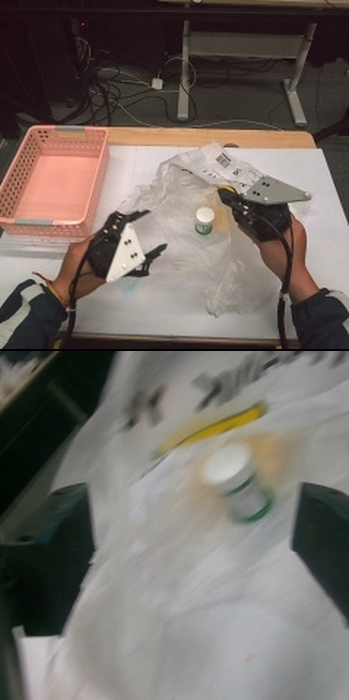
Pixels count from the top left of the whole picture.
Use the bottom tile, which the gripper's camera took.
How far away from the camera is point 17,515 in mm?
1601

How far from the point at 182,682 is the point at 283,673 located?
0.068 meters

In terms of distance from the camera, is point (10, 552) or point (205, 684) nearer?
point (10, 552)

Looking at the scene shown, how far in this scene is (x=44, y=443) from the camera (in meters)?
1.669

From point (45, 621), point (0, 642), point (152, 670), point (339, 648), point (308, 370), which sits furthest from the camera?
point (308, 370)

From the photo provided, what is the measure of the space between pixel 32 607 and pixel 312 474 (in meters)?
0.237

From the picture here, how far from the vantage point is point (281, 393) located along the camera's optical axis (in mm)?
343

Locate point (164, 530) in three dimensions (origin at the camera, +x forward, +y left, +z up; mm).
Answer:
(307, 9, -5)

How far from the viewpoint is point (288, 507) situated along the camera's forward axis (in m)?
0.251

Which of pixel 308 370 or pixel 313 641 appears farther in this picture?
pixel 308 370

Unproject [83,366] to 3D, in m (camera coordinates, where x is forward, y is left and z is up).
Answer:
(1.973, 0.568, 0.997)

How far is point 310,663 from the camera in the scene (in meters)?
0.178

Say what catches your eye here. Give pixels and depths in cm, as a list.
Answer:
- small white-capped bottle (236, 482): 23.2 cm

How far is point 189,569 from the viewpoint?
262mm

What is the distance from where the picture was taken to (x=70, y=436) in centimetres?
174.5

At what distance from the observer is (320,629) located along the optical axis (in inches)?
7.32

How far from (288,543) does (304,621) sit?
61mm

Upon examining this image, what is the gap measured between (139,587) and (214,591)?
0.244 feet
